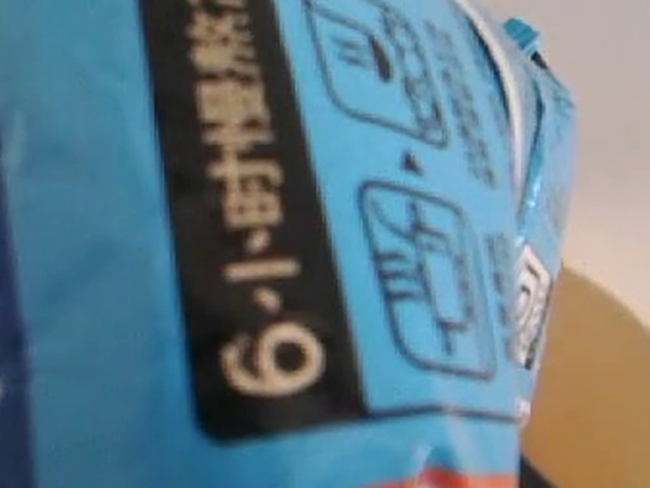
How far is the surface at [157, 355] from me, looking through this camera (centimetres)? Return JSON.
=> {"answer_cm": 6.0}
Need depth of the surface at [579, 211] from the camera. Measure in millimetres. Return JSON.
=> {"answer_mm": 252}
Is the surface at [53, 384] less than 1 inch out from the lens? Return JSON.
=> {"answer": false}
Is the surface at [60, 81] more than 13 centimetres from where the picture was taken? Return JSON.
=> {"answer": false}
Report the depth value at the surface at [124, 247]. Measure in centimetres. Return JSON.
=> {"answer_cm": 6.1}
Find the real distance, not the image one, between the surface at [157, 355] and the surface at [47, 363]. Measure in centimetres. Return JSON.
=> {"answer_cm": 0.7}
